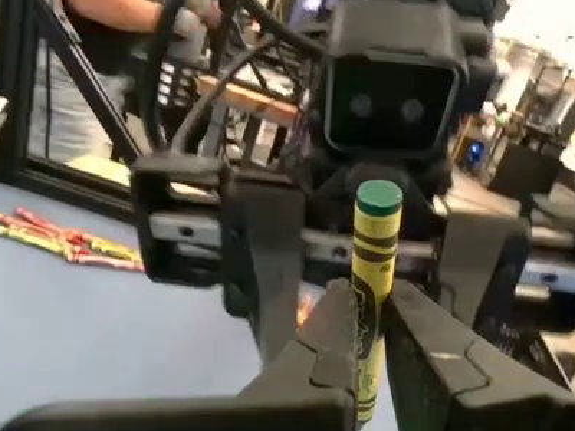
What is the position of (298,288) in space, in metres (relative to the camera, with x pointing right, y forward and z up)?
(0.004, 0.152, -0.024)

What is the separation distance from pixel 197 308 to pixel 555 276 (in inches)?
15.26

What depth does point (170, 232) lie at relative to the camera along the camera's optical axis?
18.7 cm

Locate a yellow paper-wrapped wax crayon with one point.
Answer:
(368, 296)

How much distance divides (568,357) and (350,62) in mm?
579

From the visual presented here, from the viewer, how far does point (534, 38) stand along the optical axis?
410.0cm

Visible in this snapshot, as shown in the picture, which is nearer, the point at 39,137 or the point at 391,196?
the point at 391,196

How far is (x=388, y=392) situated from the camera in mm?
459

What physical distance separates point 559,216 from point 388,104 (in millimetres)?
75

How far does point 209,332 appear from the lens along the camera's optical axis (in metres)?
0.467

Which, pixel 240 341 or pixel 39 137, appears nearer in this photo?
pixel 240 341

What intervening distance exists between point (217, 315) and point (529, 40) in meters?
4.623

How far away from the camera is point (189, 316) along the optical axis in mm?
479

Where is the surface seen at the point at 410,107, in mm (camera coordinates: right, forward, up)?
(44, 165, 39)

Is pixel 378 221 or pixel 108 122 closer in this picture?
pixel 378 221

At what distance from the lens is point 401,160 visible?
0.601 feet

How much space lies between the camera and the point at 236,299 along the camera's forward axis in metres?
0.177

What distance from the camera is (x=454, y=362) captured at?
0.064m
